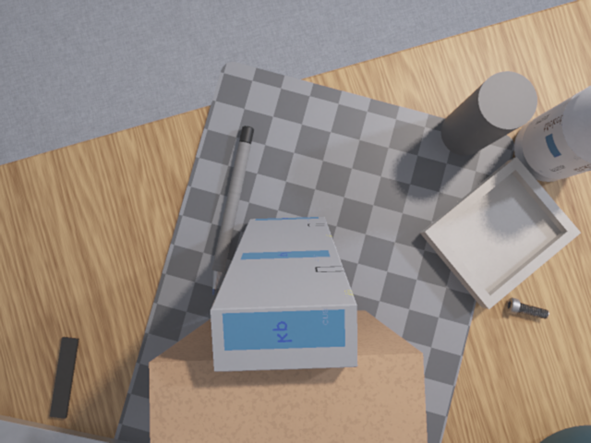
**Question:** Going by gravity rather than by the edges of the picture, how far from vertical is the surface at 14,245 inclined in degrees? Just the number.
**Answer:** 90

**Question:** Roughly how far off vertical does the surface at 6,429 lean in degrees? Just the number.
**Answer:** 90

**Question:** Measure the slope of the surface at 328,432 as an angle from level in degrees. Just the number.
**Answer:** 0

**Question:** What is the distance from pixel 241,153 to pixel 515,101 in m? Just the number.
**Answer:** 0.20

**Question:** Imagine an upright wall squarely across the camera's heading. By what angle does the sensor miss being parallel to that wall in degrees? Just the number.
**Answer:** 86

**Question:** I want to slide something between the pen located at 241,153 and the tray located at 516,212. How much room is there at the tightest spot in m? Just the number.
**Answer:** 0.14

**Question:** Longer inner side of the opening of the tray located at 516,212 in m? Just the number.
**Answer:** 0.08

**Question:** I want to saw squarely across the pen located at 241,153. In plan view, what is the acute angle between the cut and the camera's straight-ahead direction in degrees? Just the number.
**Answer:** 79

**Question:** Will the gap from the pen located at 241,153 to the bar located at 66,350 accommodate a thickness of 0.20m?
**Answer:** nope

